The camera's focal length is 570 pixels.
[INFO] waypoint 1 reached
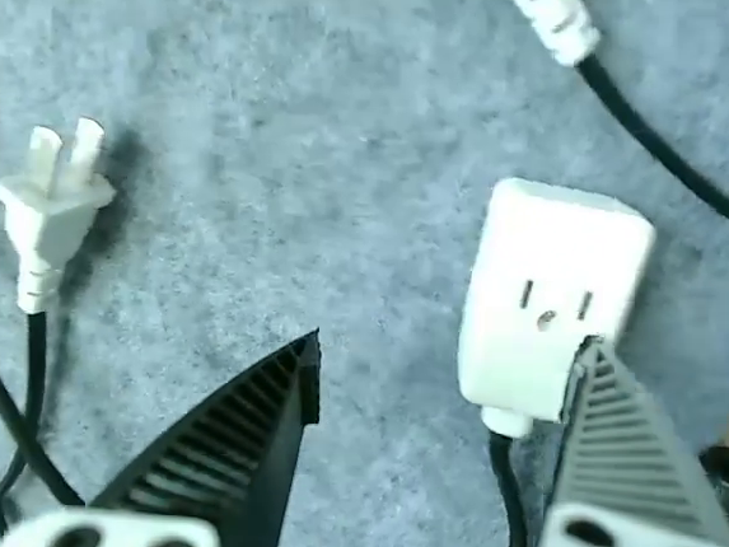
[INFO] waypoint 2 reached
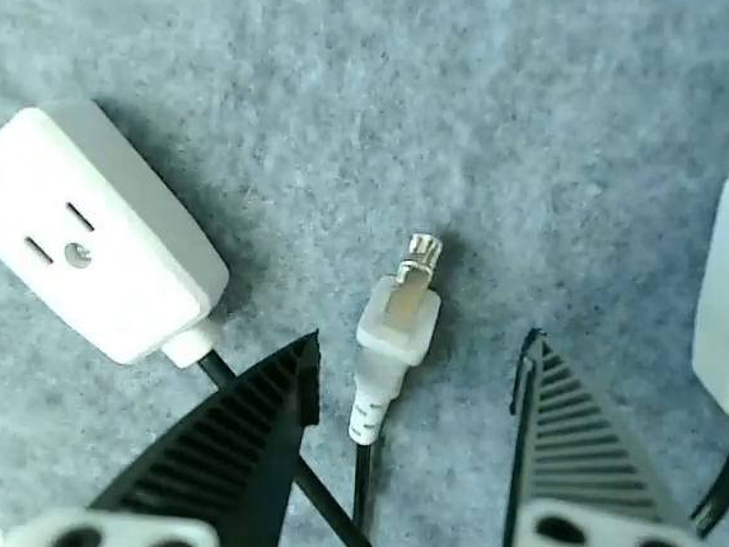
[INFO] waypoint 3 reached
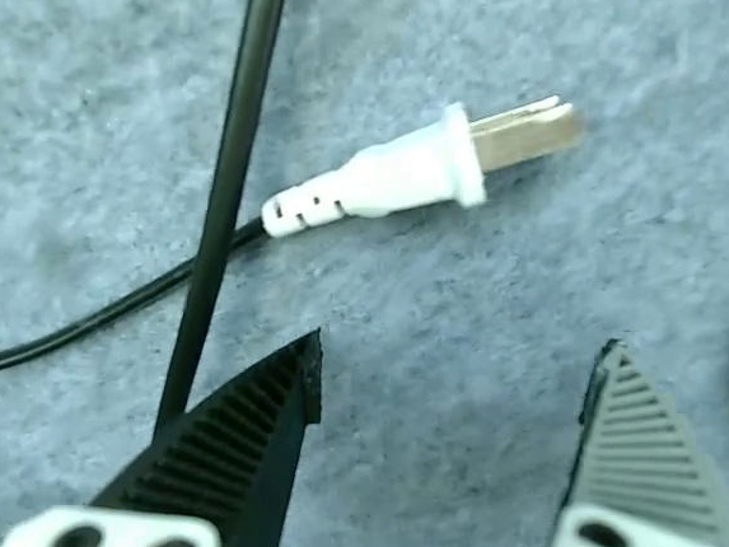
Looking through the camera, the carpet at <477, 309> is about 13 centimeters away.
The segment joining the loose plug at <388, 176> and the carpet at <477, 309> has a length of 5 centimeters.
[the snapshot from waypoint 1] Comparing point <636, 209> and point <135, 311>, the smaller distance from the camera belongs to point <636, 209>.
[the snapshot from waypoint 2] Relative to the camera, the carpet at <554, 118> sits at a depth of 11 centimeters.
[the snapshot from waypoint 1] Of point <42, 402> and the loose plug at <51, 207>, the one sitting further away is point <42, 402>.
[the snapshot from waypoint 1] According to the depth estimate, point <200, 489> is 9 centimeters from the camera.
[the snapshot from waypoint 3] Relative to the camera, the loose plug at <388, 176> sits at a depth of 9 centimeters.
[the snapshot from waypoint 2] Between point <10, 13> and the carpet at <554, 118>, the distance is 11 centimeters.
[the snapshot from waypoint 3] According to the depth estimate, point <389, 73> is 10 centimeters from the camera.
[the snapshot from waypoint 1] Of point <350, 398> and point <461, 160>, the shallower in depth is point <461, 160>.
